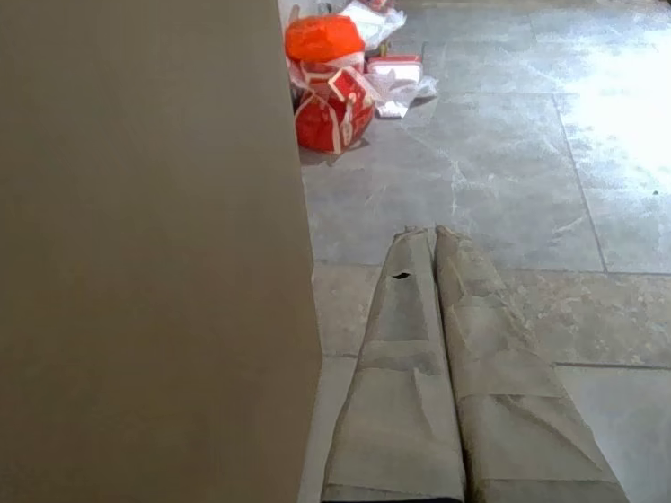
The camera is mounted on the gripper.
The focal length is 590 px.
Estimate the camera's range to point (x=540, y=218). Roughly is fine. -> ~131 cm
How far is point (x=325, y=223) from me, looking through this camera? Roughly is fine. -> ~136 cm
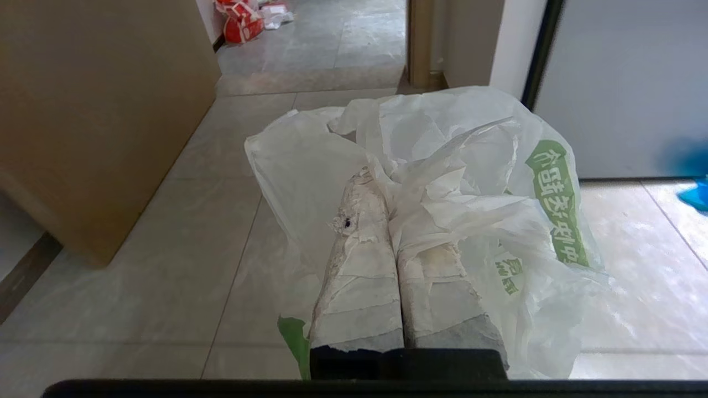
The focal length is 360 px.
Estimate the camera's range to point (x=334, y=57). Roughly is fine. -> ~196 cm
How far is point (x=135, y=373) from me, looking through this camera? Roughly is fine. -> ~80 cm
